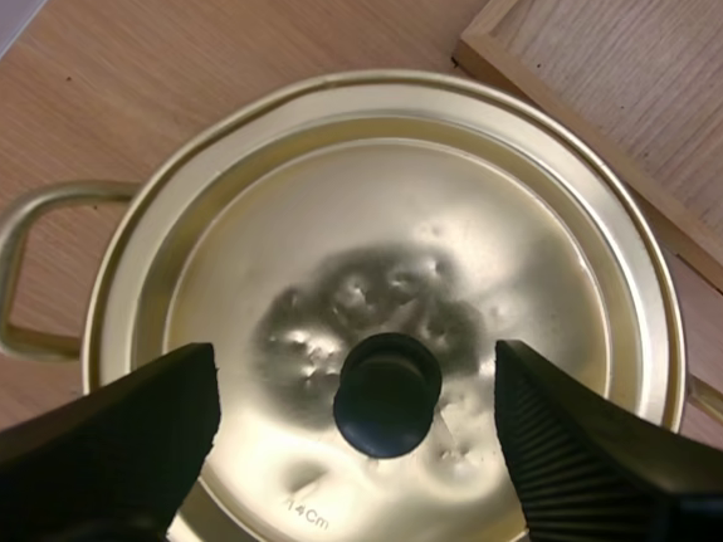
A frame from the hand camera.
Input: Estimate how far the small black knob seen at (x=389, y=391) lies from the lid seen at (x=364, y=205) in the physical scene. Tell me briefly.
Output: ~53 mm
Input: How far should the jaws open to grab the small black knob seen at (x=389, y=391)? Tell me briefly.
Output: 23 mm or so.
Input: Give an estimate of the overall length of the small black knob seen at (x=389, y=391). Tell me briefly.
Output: Estimated 33 mm.
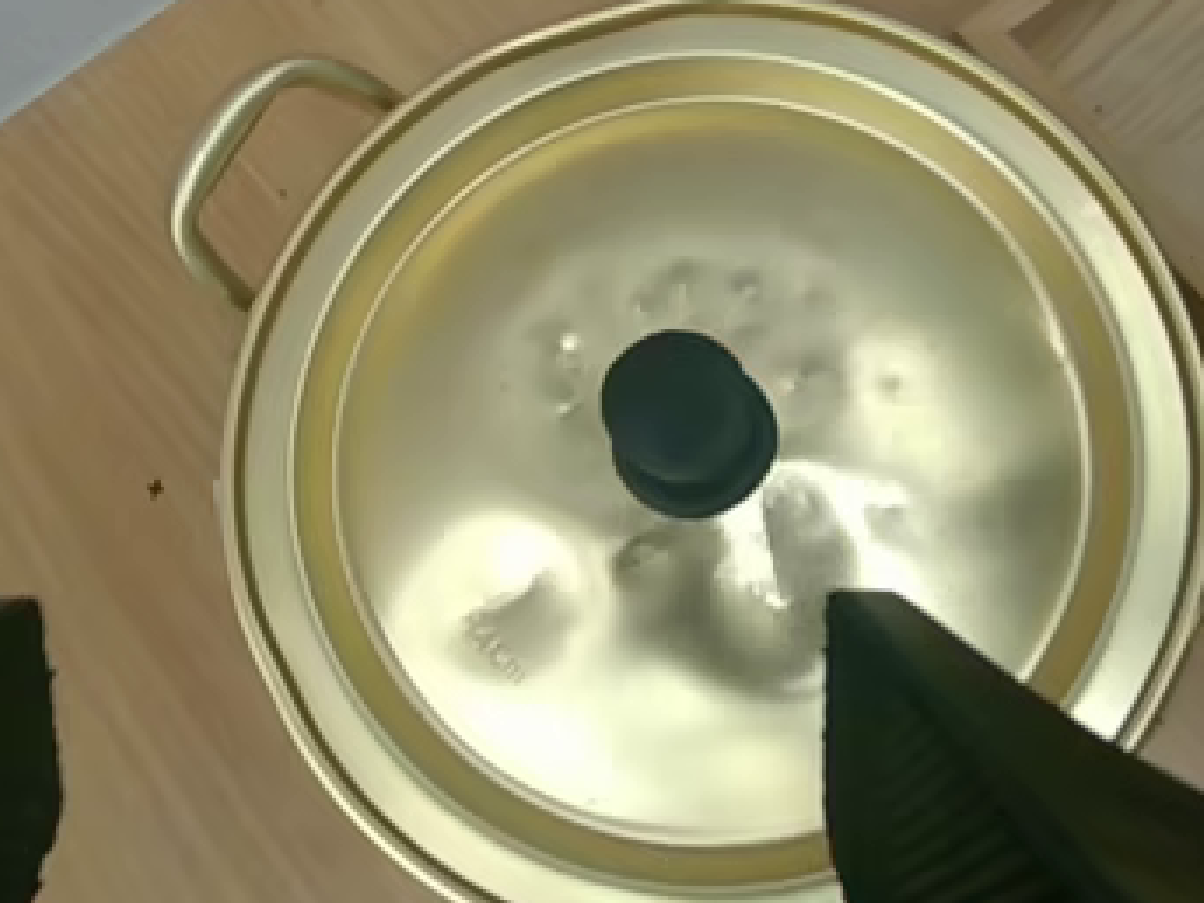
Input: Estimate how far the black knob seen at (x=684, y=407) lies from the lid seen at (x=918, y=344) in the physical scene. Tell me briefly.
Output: ~50 mm
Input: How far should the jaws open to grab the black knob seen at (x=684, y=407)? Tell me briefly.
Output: 25 mm or so.
